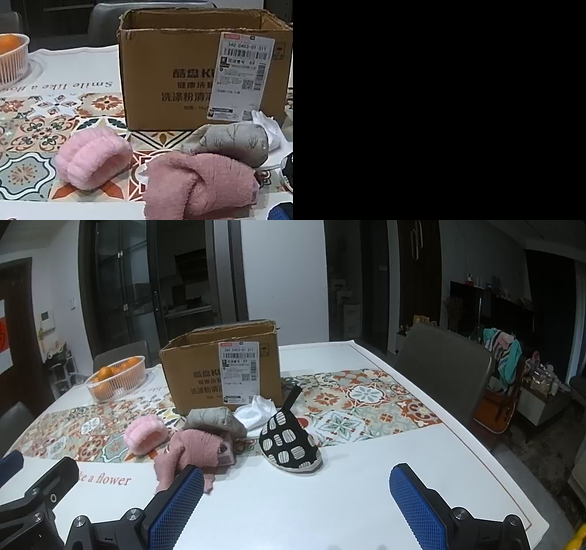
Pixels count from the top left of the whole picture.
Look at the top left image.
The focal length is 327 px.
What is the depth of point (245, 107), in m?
0.432
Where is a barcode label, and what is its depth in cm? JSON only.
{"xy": [242, 83], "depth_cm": 41.5}
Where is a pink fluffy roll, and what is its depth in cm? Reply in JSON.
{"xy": [92, 160], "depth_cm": 34.7}
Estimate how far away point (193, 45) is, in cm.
39.6
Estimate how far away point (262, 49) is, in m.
0.389
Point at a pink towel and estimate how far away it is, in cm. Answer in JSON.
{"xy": [197, 198], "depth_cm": 30.1}
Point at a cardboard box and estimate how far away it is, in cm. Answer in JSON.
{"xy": [205, 67], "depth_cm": 40.9}
